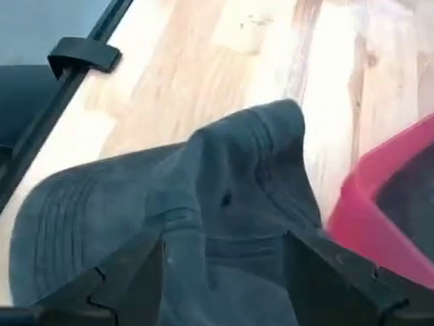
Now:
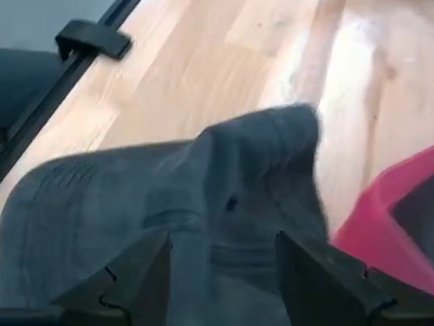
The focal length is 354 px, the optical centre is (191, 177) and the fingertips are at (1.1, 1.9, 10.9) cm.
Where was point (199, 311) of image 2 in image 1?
[200, 299]
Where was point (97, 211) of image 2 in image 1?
[101, 217]
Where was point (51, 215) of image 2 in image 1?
[59, 224]
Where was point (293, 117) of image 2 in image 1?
[277, 113]
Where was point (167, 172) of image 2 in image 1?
[162, 175]
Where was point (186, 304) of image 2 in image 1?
[186, 295]
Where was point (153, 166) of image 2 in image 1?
[149, 171]
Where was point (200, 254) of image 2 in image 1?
[198, 248]
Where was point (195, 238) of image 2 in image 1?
[192, 234]
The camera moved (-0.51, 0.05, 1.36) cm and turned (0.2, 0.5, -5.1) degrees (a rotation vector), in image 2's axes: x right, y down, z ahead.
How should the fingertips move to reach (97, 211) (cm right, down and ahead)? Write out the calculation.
Same point in image 1: (101, 217)
Lens distortion: small
With the camera's turn undone = (101, 217) rotated by (-0.2, -0.5, 5.1) degrees = (94, 210)
Parallax in x = 94 - 97 = -3 px, too small to triangulate
Depth by eye ≈ 17.1 cm
Right of the camera = (x - centre x) * depth / focal length = (97 - 191) * 17.1 / 354 = -4.5 cm
Down from the camera = (y - centre y) * depth / focal length = (211 - 177) * 17.1 / 354 = 1.6 cm
Offset = (right, down, depth) - fingertips = (-4.5, 1.6, 17.1) - (1.1, 1.9, 10.9) = (-5.6, -0.3, 6.2) cm
Is that point where the fingertips would close? no
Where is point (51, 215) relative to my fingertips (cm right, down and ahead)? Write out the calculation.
Same point in image 1: (59, 224)
Lens distortion: small
With the camera's turn undone = (59, 224) rotated by (-0.2, -0.5, 5.1) degrees = (52, 213)
Parallax in y = 213 - 215 = -2 px, too small to triangulate
Depth by eye ≈ 17.0 cm
Right of the camera = (x - centre x) * depth / focal length = (51 - 191) * 17.0 / 354 = -6.7 cm
Down from the camera = (y - centre y) * depth / focal length = (215 - 177) * 17.0 / 354 = 1.8 cm
Offset = (right, down, depth) - fingertips = (-6.7, 1.8, 17.0) - (1.1, 1.9, 10.9) = (-7.8, -0.1, 6.1) cm
Is that point where the fingertips would close? no
